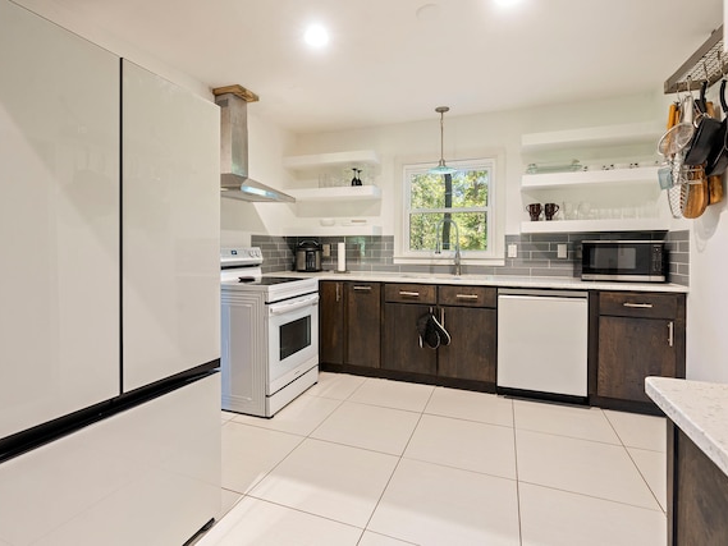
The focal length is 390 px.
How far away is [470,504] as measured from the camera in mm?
1753

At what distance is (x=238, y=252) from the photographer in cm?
323

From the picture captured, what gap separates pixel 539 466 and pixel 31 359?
2227 mm

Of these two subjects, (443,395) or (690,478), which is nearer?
(690,478)

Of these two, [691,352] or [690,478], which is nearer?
[690,478]

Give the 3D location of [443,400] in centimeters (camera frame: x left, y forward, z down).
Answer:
(-60, 295, 97)

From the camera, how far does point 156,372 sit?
1309 millimetres

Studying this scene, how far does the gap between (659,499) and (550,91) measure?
9.31ft

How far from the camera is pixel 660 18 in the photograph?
2.19 metres

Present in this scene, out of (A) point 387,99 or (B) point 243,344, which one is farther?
(A) point 387,99

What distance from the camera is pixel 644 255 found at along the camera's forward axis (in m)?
2.89

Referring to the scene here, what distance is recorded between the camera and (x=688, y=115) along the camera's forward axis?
88.5 inches

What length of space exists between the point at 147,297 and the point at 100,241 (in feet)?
0.78

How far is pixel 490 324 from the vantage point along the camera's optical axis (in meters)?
3.06

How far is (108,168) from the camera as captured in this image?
3.69 feet

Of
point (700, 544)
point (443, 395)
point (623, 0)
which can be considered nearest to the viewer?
point (700, 544)

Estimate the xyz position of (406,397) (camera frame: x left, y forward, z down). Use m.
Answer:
(-0.32, 3.01, 0.96)

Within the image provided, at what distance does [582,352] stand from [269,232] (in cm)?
289

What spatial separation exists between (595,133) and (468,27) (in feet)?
4.93

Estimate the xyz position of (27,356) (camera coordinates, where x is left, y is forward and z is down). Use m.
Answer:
(0.83, 0.94, 0.21)

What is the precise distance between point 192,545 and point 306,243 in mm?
2967

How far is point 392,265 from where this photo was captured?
13.1 ft

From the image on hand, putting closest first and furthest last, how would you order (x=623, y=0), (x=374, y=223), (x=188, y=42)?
(x=623, y=0) < (x=188, y=42) < (x=374, y=223)
